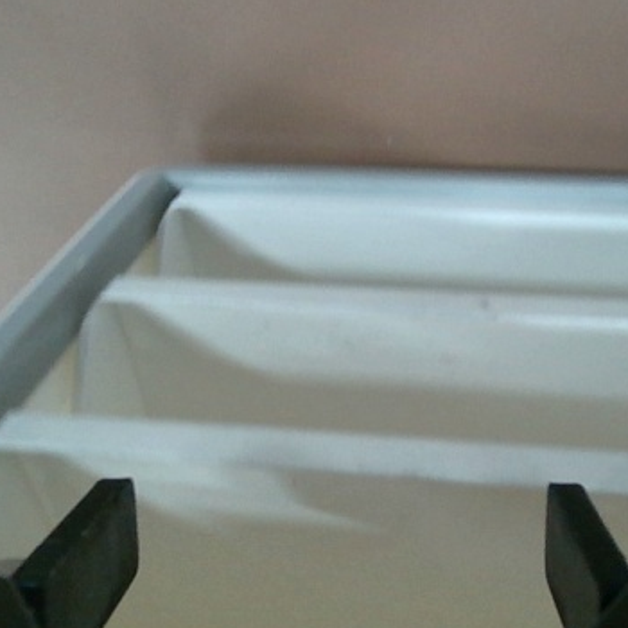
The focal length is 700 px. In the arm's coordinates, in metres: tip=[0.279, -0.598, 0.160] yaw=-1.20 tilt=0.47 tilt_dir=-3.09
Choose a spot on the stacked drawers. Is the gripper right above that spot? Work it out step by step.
Stacked drawers: at (453, 341)
Going straight down, the gripper lands at: (349, 492)
Error right in the picture ≈ 0.022 m
Error up in the picture ≈ -0.002 m
Picture right, in the arm's axes = (cos(yaw), sin(yaw)) = (cos(-1.20), sin(-1.20)) = (0.362, -0.932)
Picture up, in the arm's axes = (-sin(yaw), cos(yaw)) = (0.932, 0.362)
Move = error right * picture right + error up * picture up = 0.022 * (0.362, -0.932) + (-0.002) * (0.932, 0.362) = (0.006, -0.021) m
Target = tip + move = (0.279, -0.598) + (0.006, -0.021) = (0.285, -0.619) m
Distance to move = sqrt(0.006^2 + (-0.021)^2) = 0.022 m
Lined up (within 0.02 m)? 0.022 >= 0.02, so no
